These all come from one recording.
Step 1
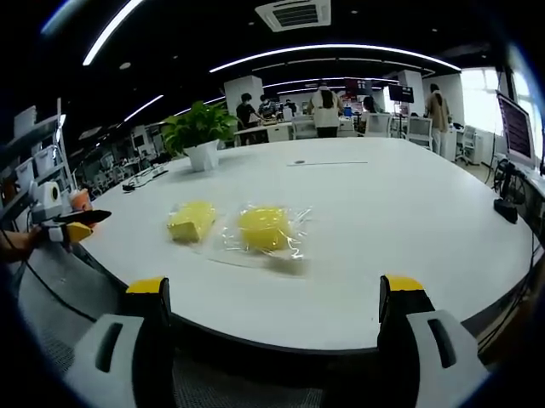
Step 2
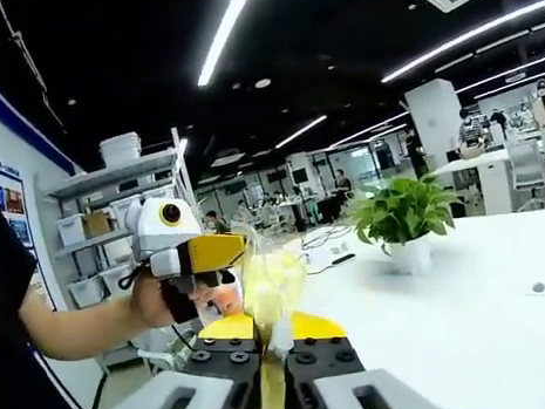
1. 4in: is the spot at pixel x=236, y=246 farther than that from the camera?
yes
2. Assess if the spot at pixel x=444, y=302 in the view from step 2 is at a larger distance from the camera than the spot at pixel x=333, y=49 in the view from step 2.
no
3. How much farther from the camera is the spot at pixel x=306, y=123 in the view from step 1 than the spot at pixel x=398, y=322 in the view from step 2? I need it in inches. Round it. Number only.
100
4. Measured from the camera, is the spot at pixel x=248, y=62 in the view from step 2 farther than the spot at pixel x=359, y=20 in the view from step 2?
yes
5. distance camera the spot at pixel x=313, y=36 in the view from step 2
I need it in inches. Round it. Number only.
94
